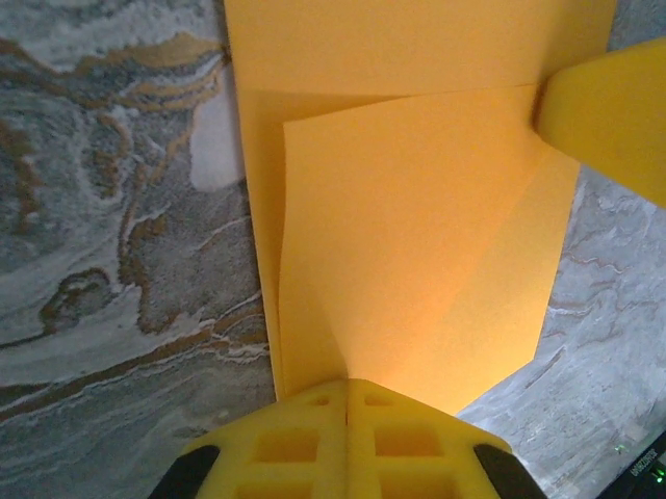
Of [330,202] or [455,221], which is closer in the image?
[330,202]

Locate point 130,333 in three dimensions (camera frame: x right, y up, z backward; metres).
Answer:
(-0.031, -0.012, -0.061)

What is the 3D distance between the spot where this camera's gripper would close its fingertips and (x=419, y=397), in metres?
0.029

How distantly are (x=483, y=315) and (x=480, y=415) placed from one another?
0.048 m

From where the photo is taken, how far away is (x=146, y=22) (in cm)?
4.8

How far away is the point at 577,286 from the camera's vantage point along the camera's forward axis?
0.146 metres

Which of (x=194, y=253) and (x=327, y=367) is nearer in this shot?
(x=194, y=253)

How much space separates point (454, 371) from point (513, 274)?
0.106ft

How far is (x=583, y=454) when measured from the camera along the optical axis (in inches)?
9.56

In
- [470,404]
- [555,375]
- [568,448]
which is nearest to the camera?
[470,404]

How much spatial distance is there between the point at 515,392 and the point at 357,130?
12.5 centimetres

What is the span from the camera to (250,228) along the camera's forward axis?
0.066 metres

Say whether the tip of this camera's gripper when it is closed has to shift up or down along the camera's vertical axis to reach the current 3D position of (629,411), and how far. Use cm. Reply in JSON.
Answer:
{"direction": "down", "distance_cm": 7.2}

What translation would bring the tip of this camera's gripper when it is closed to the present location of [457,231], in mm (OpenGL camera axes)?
(26, 39, -1)

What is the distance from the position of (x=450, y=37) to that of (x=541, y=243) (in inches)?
2.75

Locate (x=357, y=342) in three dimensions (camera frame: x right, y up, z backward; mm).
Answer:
(4, -20, -89)

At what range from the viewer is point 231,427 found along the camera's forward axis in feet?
0.225

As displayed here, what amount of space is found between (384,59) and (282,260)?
3.8 centimetres

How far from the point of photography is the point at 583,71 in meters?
0.083

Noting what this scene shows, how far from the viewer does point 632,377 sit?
0.787 ft

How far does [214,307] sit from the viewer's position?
6.7 cm

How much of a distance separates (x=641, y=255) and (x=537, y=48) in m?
0.129

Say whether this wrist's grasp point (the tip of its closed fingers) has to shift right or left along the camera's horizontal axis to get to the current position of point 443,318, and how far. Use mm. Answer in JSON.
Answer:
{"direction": "right", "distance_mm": 26}

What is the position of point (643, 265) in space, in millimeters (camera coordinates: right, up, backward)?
(135, -7, -178)

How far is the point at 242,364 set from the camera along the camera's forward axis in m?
0.075

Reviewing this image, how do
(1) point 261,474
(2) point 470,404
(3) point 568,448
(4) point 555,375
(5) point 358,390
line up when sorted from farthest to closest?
(3) point 568,448 → (4) point 555,375 → (2) point 470,404 → (5) point 358,390 → (1) point 261,474
